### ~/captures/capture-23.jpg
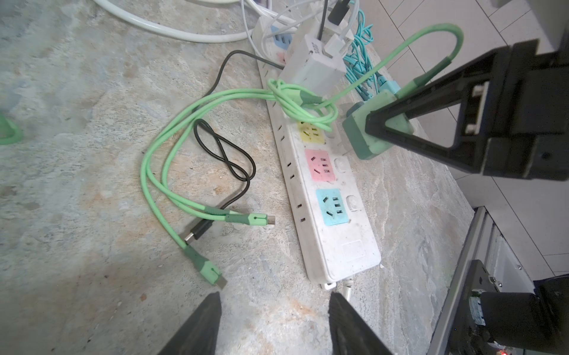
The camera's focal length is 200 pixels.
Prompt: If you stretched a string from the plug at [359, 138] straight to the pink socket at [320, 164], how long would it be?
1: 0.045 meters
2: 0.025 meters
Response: 1: 0.045 meters

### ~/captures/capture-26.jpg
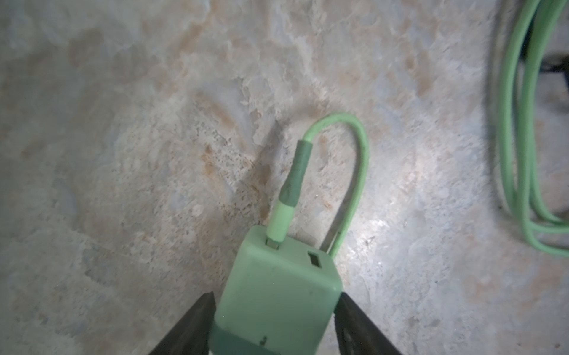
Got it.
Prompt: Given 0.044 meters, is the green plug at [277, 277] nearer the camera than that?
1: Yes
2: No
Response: 2: No

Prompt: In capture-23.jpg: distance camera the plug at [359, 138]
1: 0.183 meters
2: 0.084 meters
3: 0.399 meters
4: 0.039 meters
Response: 1: 0.183 meters

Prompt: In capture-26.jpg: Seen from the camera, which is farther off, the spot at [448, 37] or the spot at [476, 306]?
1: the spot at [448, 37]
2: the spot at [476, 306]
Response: 2: the spot at [476, 306]

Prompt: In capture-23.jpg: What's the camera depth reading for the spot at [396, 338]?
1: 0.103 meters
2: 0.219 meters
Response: 2: 0.219 meters

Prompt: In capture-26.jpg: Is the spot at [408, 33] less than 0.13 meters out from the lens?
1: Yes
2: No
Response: 1: Yes

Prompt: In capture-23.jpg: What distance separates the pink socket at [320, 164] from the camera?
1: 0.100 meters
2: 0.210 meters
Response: 2: 0.210 meters

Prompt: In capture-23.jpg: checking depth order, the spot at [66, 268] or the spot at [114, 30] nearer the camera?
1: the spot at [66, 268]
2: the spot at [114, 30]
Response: 1: the spot at [66, 268]

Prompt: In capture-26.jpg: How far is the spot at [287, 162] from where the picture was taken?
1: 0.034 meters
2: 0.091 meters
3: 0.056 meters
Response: 2: 0.091 meters

